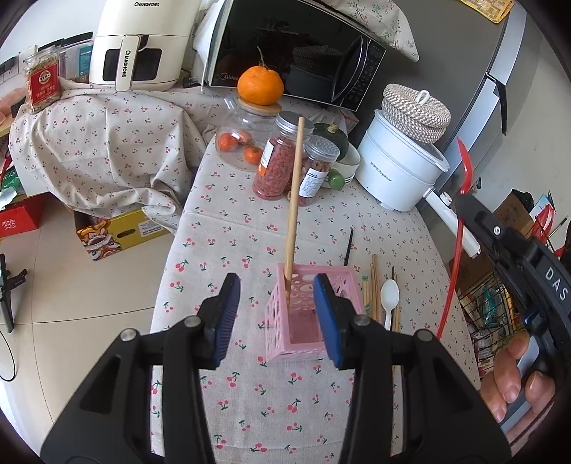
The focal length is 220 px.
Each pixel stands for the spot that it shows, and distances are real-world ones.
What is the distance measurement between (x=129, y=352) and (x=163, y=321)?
0.575 feet

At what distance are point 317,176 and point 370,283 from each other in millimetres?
197

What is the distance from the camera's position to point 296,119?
0.968 feet

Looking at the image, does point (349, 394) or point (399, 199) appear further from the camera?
point (399, 199)

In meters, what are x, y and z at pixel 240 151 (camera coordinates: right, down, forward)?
(-0.068, -0.139, 0.403)

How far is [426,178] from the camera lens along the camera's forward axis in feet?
1.317

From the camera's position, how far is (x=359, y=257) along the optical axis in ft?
1.186

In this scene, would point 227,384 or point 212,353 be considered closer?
point 212,353

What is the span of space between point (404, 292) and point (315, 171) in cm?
27.2

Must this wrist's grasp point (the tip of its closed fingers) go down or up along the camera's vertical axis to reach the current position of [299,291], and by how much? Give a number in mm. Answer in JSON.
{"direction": "down", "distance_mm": 34}

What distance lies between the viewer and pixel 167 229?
23.78 inches

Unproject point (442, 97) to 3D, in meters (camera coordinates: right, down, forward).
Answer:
(0.519, -0.397, 0.448)

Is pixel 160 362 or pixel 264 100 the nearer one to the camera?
pixel 160 362

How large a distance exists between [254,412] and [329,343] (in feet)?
0.573

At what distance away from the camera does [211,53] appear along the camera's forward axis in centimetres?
31.9

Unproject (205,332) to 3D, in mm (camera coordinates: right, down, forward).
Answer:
(-27, 42, 74)

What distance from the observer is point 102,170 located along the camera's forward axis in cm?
36.7

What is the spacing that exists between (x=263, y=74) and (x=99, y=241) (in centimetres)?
55.3

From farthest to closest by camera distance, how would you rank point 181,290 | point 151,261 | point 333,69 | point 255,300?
point 151,261 > point 333,69 > point 255,300 > point 181,290

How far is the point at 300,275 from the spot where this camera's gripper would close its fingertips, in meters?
0.068

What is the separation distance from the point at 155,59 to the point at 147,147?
0.668 feet

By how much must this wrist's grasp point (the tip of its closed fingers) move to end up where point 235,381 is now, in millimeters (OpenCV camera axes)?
(-43, 131, 56)

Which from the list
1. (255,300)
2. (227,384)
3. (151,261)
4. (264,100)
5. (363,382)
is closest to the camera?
(363,382)

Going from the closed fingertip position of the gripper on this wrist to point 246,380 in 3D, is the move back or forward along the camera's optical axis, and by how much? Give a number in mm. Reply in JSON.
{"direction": "forward", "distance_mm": 60}

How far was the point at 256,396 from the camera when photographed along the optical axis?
0.179 metres

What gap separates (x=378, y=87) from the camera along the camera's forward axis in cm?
63.0

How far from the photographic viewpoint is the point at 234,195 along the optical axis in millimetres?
361
